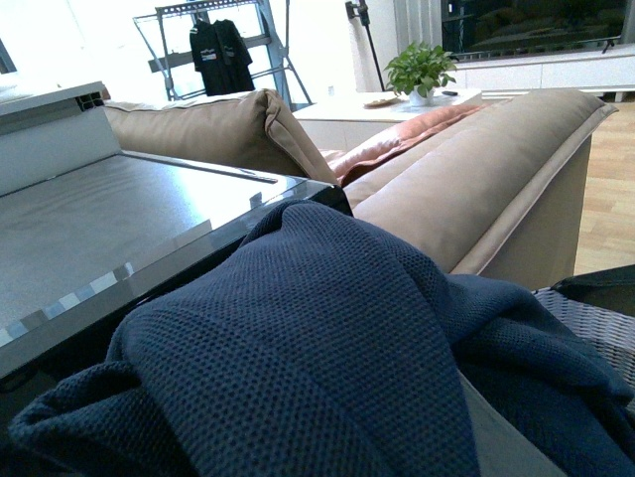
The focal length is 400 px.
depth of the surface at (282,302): 6 cm
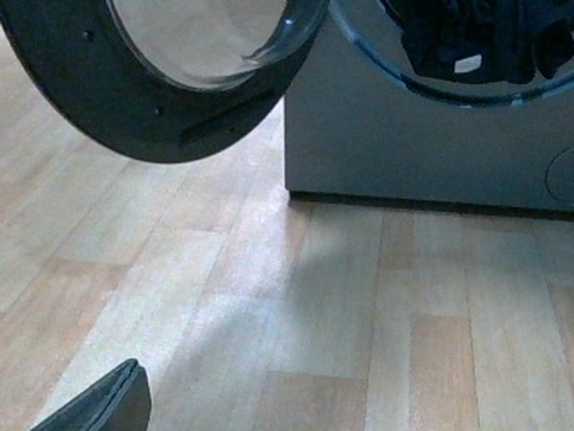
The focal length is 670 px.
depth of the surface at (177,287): 102 cm
